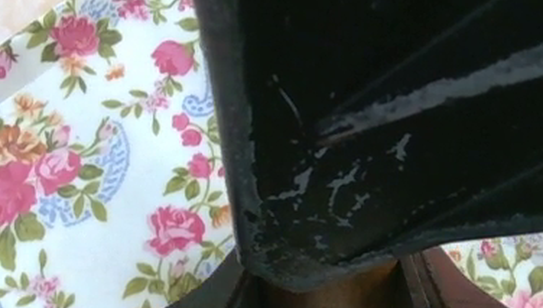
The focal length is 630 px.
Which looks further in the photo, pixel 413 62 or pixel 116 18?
pixel 116 18

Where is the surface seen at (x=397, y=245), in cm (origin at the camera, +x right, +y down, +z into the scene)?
(1.6, 1.2, 7.9)

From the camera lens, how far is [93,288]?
0.224 m

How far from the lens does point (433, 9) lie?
0.174 feet

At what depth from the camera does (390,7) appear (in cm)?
5.3

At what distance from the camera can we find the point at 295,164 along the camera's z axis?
70mm

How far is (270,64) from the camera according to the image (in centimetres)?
5.9

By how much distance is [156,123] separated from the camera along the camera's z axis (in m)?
0.241

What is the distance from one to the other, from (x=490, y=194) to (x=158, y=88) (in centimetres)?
19.0

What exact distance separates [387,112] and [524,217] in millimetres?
21

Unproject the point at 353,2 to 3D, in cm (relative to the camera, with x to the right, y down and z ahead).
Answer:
(0.7, -1.3, 5.3)

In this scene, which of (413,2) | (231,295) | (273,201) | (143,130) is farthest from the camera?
(143,130)

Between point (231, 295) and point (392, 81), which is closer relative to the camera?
point (392, 81)

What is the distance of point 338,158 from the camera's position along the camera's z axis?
0.225ft

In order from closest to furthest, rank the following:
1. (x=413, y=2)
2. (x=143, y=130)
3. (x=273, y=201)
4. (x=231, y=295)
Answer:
1. (x=413, y=2)
2. (x=273, y=201)
3. (x=231, y=295)
4. (x=143, y=130)

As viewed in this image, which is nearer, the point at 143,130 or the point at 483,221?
the point at 483,221

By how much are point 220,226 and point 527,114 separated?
176mm

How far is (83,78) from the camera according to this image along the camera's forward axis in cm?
24.7

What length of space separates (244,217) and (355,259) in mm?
17

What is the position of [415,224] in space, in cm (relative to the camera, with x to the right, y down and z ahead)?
(1.8, 0.9, 7.7)

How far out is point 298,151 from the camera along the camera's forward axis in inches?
2.69

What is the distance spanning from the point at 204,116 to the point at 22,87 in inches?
2.73
